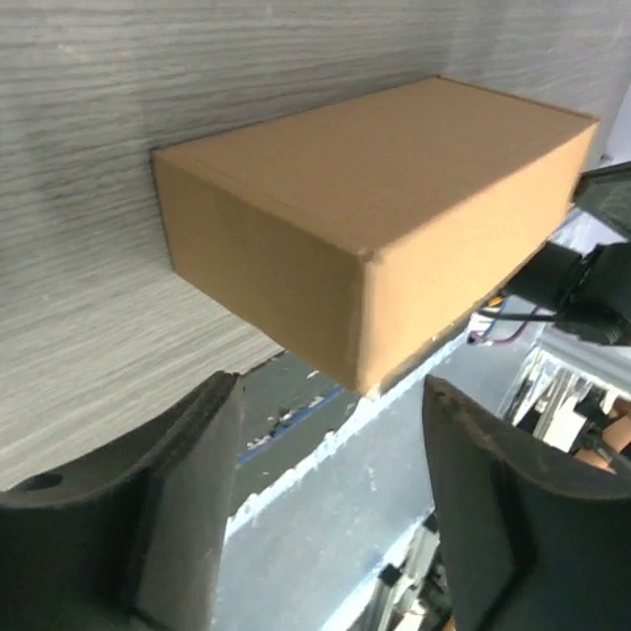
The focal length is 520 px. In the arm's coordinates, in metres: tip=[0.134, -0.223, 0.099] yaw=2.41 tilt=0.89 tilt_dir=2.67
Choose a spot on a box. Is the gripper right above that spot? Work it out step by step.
Box: at (350, 226)
Going straight down, the gripper lands at: (148, 270)
Gap right in the image ≈ 0.019 m
Gap up in the image ≈ 0.040 m
Image right, in the arm's axes = (cos(yaw), sin(yaw)) = (cos(2.41), sin(2.41)) = (-0.744, 0.668)
Image up, in the arm's axes = (-sin(yaw), cos(yaw)) = (-0.668, -0.744)
Move = gap right × image right + gap up × image up = 0.019 × (-0.744, 0.668) + 0.040 × (-0.668, -0.744) = (-0.041, -0.017) m
Target = tip + move = (0.134, -0.223) + (-0.041, -0.017) = (0.093, -0.240) m
Length of the move = √((-0.041)² + (-0.017)²) = 0.044 m
Lined up (within 0.02 m)? 0.044 ≥ 0.02, so no
